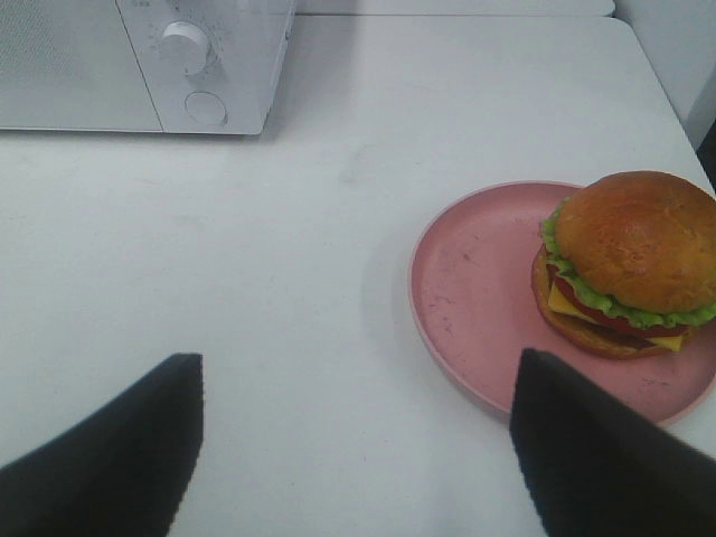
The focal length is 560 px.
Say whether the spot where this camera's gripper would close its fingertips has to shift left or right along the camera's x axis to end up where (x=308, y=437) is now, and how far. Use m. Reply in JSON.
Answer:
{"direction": "left", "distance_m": 0.032}

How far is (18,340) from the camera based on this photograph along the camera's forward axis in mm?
404

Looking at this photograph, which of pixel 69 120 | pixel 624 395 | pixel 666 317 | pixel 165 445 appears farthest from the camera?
pixel 69 120

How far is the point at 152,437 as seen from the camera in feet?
0.303

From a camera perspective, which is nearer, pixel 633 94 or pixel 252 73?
pixel 252 73

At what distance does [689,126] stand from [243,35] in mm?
429

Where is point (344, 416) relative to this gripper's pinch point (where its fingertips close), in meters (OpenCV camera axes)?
(-0.009, 0.079, 0.242)

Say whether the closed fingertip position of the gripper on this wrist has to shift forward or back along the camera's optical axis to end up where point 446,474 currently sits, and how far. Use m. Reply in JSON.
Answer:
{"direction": "forward", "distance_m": 0.217}

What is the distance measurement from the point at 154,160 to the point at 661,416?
0.453 m

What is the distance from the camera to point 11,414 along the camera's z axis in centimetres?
36.9

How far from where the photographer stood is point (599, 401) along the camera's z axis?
9.4 cm

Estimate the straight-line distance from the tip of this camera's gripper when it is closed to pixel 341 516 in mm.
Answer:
239

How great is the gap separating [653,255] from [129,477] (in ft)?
0.978

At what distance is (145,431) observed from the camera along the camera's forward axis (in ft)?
0.294

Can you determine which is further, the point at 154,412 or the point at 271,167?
the point at 271,167

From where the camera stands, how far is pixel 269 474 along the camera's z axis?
340 millimetres

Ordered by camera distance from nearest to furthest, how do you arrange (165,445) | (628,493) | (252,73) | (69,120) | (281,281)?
(628,493) → (165,445) → (281,281) → (252,73) → (69,120)

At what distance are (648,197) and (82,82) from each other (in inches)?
17.70

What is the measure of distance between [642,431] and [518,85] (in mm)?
553

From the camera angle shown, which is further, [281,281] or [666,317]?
[281,281]

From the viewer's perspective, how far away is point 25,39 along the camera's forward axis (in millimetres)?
457

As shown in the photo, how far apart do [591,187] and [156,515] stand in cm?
32.0

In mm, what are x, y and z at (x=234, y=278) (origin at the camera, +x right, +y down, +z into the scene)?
(-97, 24, 435)

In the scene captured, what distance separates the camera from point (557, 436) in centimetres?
10.0

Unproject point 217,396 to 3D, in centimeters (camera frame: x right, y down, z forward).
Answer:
(-9.4, 10.0, 37.3)

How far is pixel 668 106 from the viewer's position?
560mm

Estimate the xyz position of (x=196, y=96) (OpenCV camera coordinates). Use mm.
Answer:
(-141, -131, 489)
